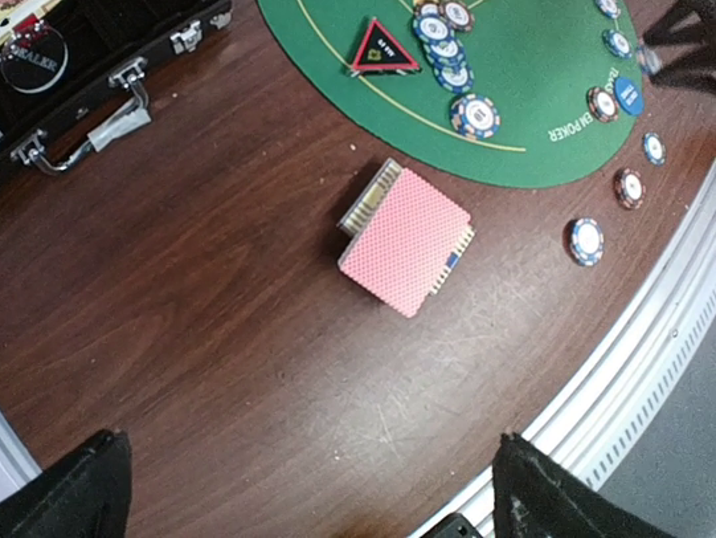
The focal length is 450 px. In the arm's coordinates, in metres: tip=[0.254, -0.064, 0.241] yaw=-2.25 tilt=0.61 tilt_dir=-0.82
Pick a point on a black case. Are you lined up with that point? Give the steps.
Black case: pixel (123, 27)
Spot straight below the gripper: (276, 361)
Gap right in the image: about -0.135 m
Gap up in the image: about 0.263 m
Image right, in the arm's axes = (cos(yaw), sin(yaw)) = (cos(-2.25), sin(-2.25)) = (-0.628, -0.778)
Image up, in the arm's axes = (-sin(yaw), cos(yaw)) = (0.778, -0.628)
Move = gap right * image right + gap up * image up = -0.135 * (-0.628, -0.778) + 0.263 * (0.778, -0.628) = (0.289, -0.060) m
New position = tip + move = (0.254, -0.064) + (0.289, -0.060) = (0.543, -0.124) m
Distance to move = sqrt(0.289^2 + (-0.060)^2) = 0.295 m
Lined up (within 0.02 m)? 0.295 >= 0.02, so no
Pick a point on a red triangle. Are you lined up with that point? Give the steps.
Red triangle: pixel (381, 53)
Spot straight below the gripper: (276, 361)
Gap right in the image: about 0.085 m
Gap up in the image: about 0.253 m
Image right, in the arm's axes = (cos(yaw), sin(yaw)) = (cos(-2.25), sin(-2.25)) = (-0.628, -0.778)
Image up, in the arm's axes = (-sin(yaw), cos(yaw)) = (0.778, -0.628)
Move = gap right * image right + gap up * image up = 0.085 * (-0.628, -0.778) + 0.253 * (0.778, -0.628) = (0.143, -0.225) m
New position = tip + move = (0.254, -0.064) + (0.143, -0.225) = (0.397, -0.289) m
Distance to move = sqrt(0.143^2 + (-0.225)^2) = 0.267 m
Lined up (within 0.02 m)? 0.267 >= 0.02, so no
